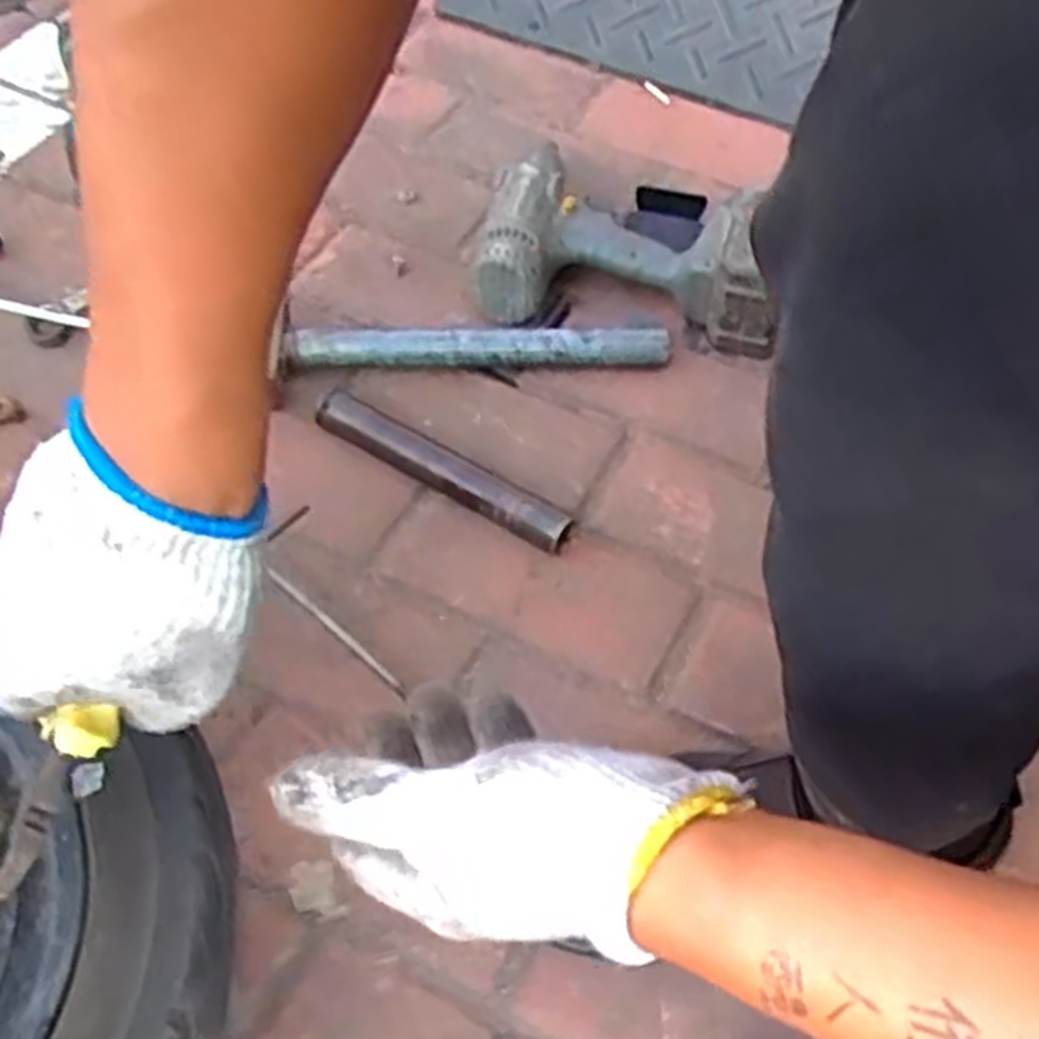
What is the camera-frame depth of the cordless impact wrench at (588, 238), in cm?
83.4
